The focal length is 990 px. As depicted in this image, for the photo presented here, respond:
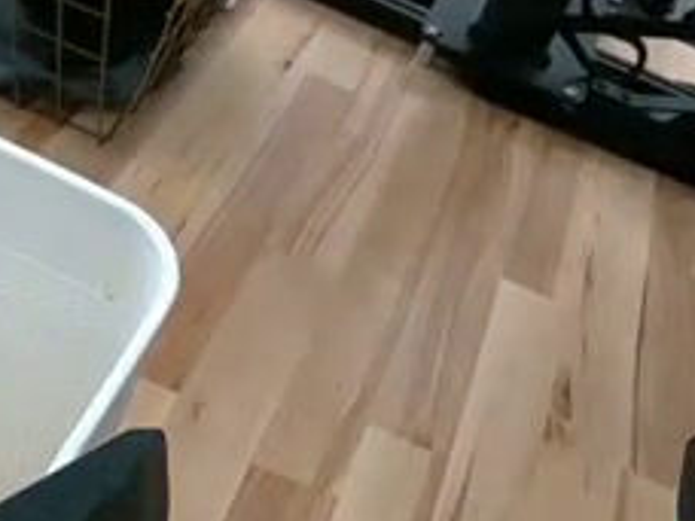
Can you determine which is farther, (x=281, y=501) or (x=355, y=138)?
(x=355, y=138)

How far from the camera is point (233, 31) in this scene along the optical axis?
700 millimetres

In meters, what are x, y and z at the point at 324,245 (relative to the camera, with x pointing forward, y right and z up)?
(0.574, -0.014, 0.008)

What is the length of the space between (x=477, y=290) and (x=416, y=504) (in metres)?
0.161

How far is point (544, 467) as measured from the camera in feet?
1.657

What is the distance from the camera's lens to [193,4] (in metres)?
0.591

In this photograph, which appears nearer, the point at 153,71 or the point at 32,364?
the point at 32,364

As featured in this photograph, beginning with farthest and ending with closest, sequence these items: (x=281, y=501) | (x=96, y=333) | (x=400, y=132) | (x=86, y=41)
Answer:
1. (x=400, y=132)
2. (x=86, y=41)
3. (x=281, y=501)
4. (x=96, y=333)

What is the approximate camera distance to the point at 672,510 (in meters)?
0.512

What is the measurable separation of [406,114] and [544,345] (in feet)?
0.679

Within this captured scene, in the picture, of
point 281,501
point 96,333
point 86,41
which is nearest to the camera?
point 96,333

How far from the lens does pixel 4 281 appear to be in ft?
0.831

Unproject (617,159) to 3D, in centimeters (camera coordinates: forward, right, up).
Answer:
(73.4, 19.8, 7.3)

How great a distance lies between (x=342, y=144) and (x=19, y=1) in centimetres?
21.4

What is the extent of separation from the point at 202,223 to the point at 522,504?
230 millimetres

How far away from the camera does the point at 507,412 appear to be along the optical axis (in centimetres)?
52.5

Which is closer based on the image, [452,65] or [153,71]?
[153,71]

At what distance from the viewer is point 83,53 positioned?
0.556 metres

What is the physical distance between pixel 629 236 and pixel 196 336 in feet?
1.067

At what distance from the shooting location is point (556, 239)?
2.118ft

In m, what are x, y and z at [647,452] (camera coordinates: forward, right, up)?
(0.537, 0.164, -0.106)

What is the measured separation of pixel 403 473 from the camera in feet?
1.564

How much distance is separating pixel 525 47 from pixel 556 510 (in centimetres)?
37.0
